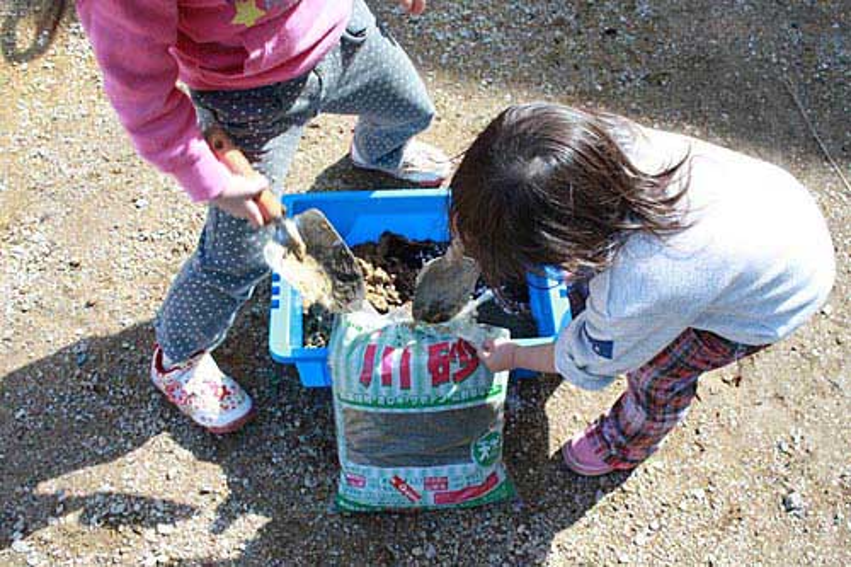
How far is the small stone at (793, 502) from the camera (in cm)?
155.3
